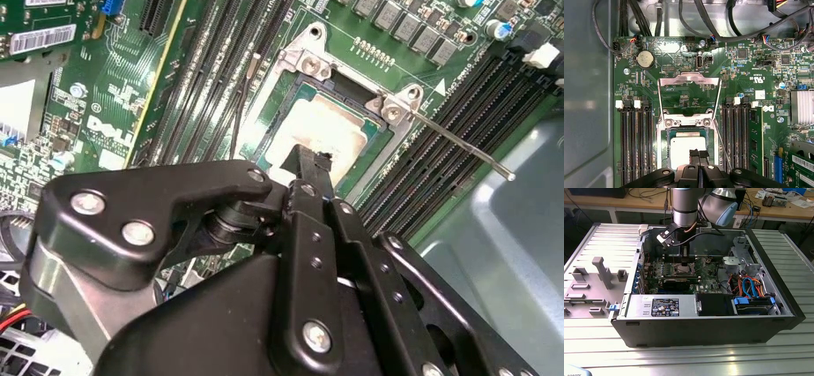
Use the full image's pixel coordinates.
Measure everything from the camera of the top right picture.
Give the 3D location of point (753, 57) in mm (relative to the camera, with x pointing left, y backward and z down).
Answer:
(-84, -200, -50)

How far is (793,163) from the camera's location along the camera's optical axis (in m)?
0.17

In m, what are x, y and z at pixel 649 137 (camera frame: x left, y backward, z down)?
(0.048, -0.188, 0.051)

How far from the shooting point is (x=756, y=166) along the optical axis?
17.5 centimetres

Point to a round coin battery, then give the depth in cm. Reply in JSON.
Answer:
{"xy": [645, 59], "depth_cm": 18.6}

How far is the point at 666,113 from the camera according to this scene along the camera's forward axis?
191 millimetres

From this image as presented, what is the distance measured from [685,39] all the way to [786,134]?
0.18 metres

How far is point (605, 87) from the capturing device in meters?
0.17

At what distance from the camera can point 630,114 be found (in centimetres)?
18.6

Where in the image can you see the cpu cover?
(689,81)

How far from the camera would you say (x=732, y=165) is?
0.19 m

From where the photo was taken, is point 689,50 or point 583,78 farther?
point 689,50

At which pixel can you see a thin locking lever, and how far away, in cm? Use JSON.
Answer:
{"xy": [726, 154], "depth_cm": 19.2}

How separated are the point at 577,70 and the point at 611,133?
0.286ft

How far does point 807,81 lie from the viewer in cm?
20.2

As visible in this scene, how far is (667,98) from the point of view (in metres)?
0.19

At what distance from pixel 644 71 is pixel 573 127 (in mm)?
97

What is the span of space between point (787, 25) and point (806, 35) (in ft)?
0.11

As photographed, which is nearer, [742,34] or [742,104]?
[742,104]

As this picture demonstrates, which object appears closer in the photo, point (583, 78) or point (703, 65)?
point (583, 78)
